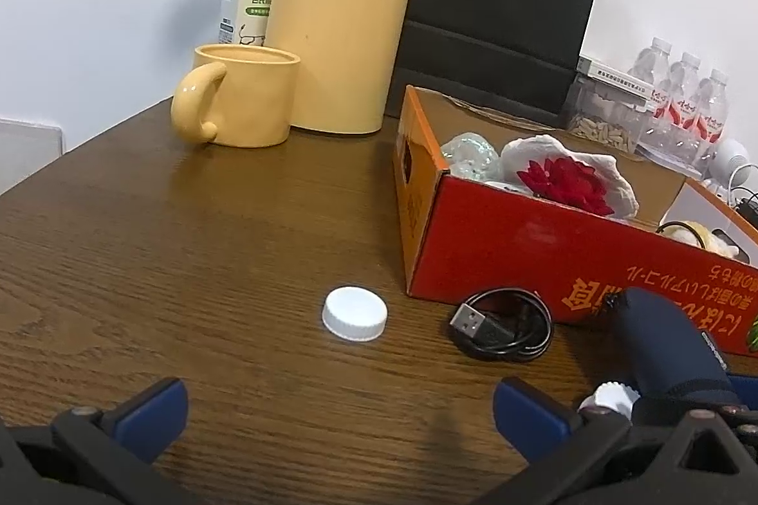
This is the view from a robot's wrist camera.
**Question:** Hmm, which would you say is smaller in real life, the white lid seen at <354, 314> or the yellow mug seen at <233, 100>?
**Answer:** The white lid.

**Question:** Depth check: is the box seen at <469, 236> closer to or farther from the camera than the yellow mug seen at <233, 100> is? Answer closer or farther.
**Answer:** Closer.

**Question:** Toward which side of the frame must the white lid seen at <354, 314> be moved to get to the box seen at <469, 236>? Say left or right.
**Answer:** Right.

**Question:** Compared with the yellow mug seen at <233, 100>, is the white lid seen at <354, 314> on the right or the left in the picture?
**Answer:** Right.

**Question:** From the camera's point of view, does the yellow mug seen at <233, 100> need to move closer or farther to get to the white lid seen at <354, 314>?
**Answer:** Closer.

